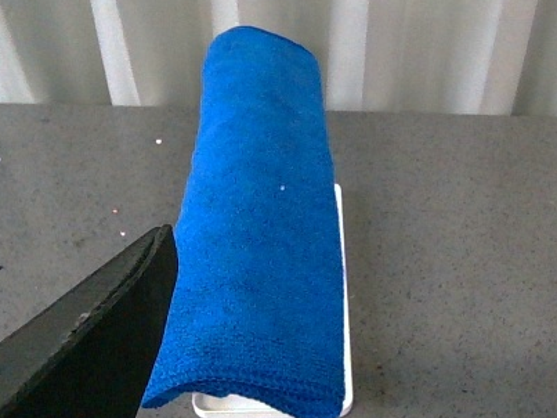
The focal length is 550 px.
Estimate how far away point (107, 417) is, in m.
0.078
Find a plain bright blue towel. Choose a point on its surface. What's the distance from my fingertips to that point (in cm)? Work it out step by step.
Where the fingertips would meet: pixel (392, 250), depth ≈ 10.2 cm
Plain bright blue towel: pixel (256, 312), depth ≈ 27.6 cm
Forward = object depth - fingertip depth = 27.6 - 10.2 = 17.4 cm
Right of the fingertips ≈ -5.3 cm
Down from the fingertips ≈ 6.8 cm
Straight-line distance = √(forward² + right² + down²) = √(17.4² + (-5.3)² + 6.8²) = 19.4 cm
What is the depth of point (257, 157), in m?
0.376
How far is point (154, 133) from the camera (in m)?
0.656
